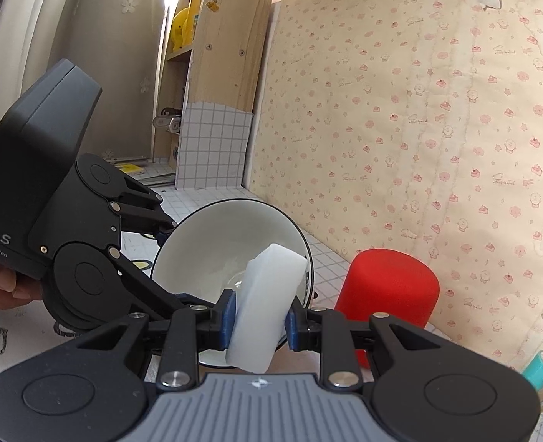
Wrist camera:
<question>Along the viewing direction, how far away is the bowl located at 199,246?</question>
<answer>20.0 centimetres</answer>
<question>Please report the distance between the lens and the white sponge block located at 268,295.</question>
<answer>10.5 centimetres</answer>
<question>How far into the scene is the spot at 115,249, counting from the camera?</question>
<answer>14.1 centimetres</answer>
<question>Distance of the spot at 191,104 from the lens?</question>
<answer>43.8 centimetres</answer>
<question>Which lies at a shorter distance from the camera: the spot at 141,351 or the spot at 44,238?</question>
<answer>the spot at 141,351</answer>
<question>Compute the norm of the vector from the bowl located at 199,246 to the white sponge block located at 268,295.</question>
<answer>10.8 centimetres</answer>
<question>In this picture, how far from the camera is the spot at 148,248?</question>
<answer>30.2 centimetres</answer>
